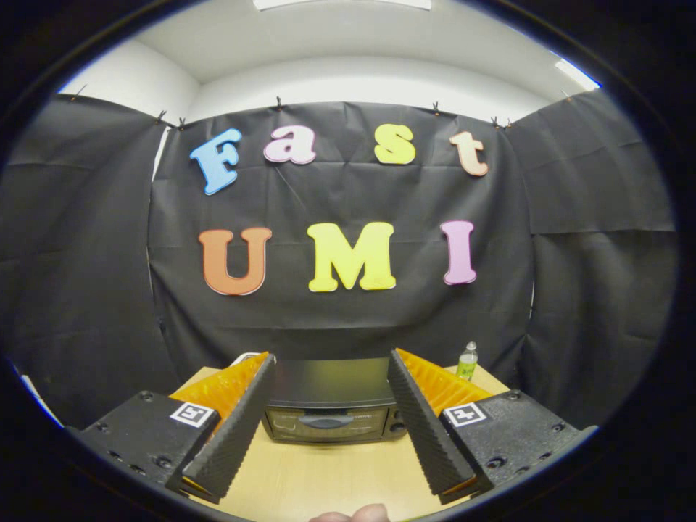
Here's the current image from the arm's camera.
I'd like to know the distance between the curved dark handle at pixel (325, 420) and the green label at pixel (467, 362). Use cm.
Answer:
about 45.2 centimeters
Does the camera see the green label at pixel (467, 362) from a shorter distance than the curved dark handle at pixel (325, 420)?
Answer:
no
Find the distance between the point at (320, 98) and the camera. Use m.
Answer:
about 0.909 meters
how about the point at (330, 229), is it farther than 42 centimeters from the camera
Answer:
yes
